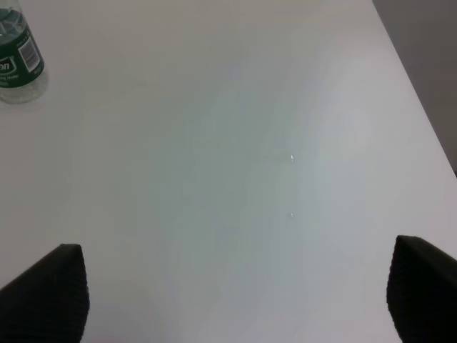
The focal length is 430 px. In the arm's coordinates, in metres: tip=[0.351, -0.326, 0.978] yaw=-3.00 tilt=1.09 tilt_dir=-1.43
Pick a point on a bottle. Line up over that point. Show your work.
Bottle: pixel (23, 71)
Spot straight below the gripper: below the picture
Gap right in the picture ≈ -0.207 m
Gap up in the picture ≈ 0.303 m
Picture right, in the arm's axes = (cos(yaw), sin(yaw)) = (cos(-3.00), sin(-3.00)) = (-0.990, -0.141)
Picture up, in the arm's axes = (-sin(yaw), cos(yaw)) = (0.141, -0.990)
Move = gap right * picture right + gap up * picture up = -0.207 * (-0.990, -0.141) + 0.303 * (0.141, -0.990) = (0.248, -0.271) m
Goal = tip + move = (0.351, -0.326) + (0.248, -0.271) = (0.599, -0.597) m
Distance to move = sqrt(0.248^2 + (-0.271)^2) = 0.367 m
Already lined up (within 0.02 m)? 0.367 >= 0.02, so no
